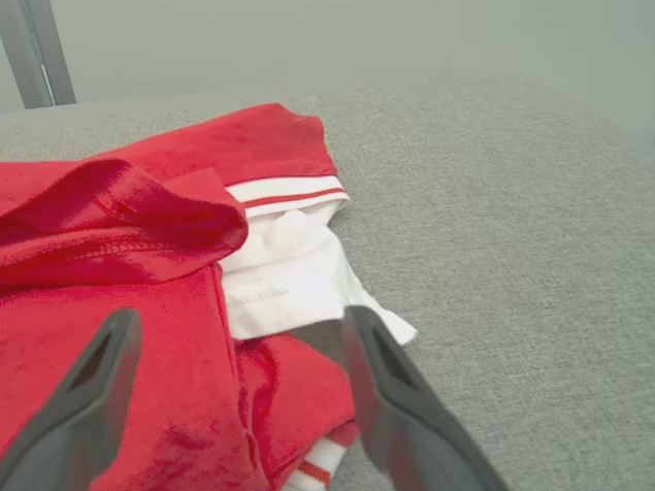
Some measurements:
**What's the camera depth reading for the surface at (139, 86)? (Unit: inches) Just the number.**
26.7

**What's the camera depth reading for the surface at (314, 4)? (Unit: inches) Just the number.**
26.9

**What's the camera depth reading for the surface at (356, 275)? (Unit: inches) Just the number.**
9.3

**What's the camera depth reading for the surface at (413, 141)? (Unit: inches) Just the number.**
13.5

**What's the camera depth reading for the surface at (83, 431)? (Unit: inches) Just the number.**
2.8

